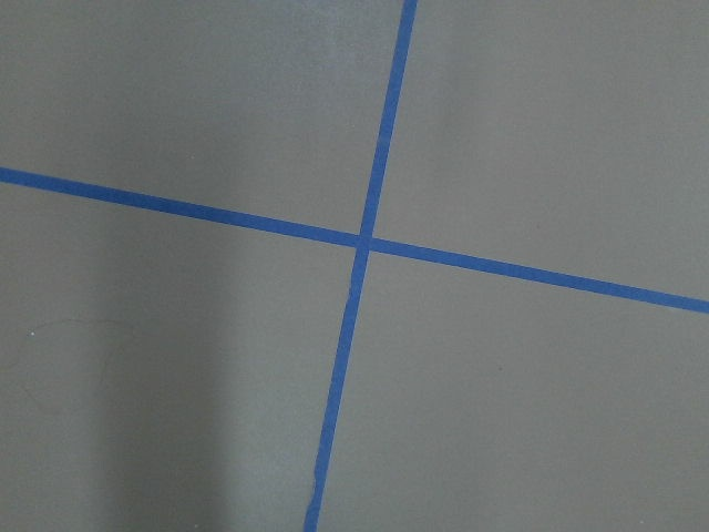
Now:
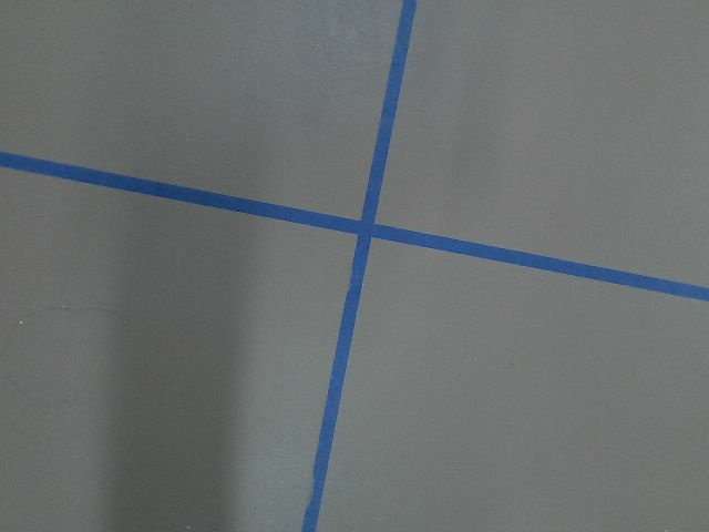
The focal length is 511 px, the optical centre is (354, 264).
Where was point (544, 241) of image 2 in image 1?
[531, 253]
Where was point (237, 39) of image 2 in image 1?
[240, 60]
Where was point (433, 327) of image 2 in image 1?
[427, 335]
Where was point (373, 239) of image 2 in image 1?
[371, 253]
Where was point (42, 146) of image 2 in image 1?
[50, 164]
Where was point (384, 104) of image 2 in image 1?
[381, 123]
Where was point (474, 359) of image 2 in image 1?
[465, 365]
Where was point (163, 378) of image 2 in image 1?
[170, 386]
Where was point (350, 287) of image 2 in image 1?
[349, 298]
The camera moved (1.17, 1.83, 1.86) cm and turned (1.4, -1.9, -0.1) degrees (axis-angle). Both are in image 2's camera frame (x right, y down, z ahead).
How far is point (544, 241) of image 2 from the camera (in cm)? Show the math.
In image 1: (531, 253)
Lens distortion: small
Without the rotation = (531, 253) rotated by (-1.4, 1.9, 0.1) degrees = (550, 266)
Disparity in y = 266 - 241 = 25 px
Pixels from centre = 266 - 264 = 2 px
Depth = (focal length × move down - pixels from centre × move ahead) / disparity = (511 × 1.83 - 2 × 1.86) / 25 = (935.13 - 3.72) / 25 = 931.41 / 25 = 37.3 cm
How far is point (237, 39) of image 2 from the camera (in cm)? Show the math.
In image 1: (240, 60)
Lens distortion: small
Without the rotation = (240, 60) rotated by (-1.4, 1.9, 0.1) degrees = (259, 75)
Disparity in y = 75 - 39 = 36 px
Pixels from centre = 75 - 264 = -189 px
Depth = (focal length × move down - pixels from centre × move ahead) / disparity = (511 × 1.83 - (-189) × 1.86) / 36 = (935.13 - (-351.54)) / 36 = 1286.67 / 36 = 35.7 cm
